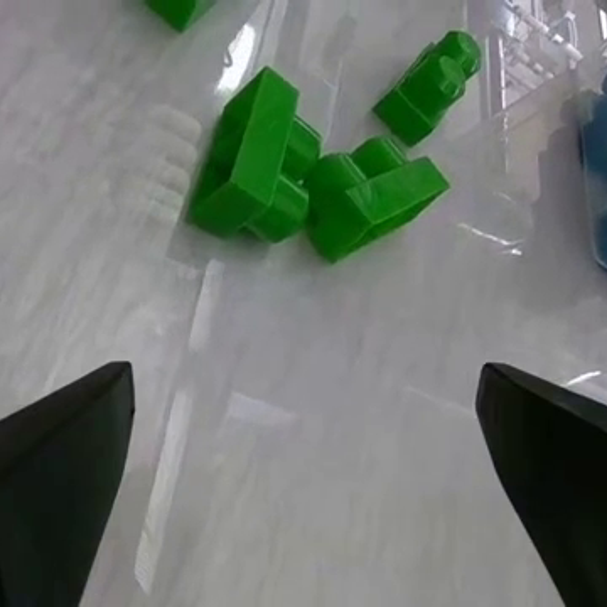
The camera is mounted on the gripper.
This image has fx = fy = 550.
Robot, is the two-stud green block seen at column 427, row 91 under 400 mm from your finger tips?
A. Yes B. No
A. Yes
